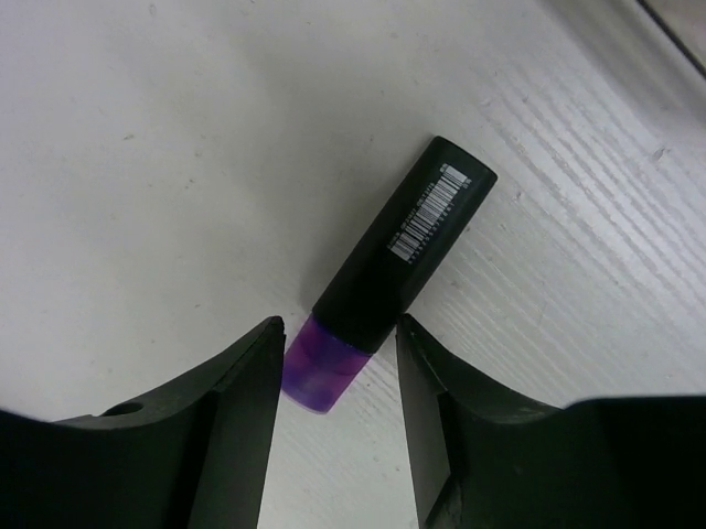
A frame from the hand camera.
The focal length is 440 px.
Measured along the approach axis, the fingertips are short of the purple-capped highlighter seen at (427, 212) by 19 mm.
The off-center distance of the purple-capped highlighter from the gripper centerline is 28 mm right.
